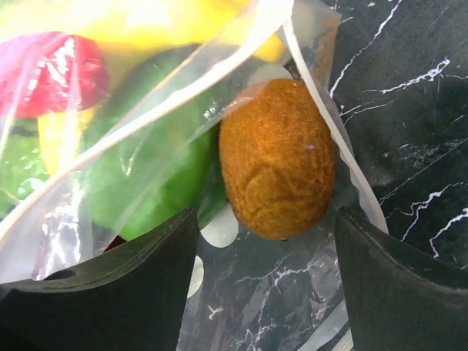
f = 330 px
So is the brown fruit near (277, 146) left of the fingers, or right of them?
Right
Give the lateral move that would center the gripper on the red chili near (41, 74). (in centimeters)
Left: 7.6 centimeters
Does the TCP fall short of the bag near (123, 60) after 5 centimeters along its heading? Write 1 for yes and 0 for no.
0
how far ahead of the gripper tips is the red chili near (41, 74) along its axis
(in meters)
0.024 meters
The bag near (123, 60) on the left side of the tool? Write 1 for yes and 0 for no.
1
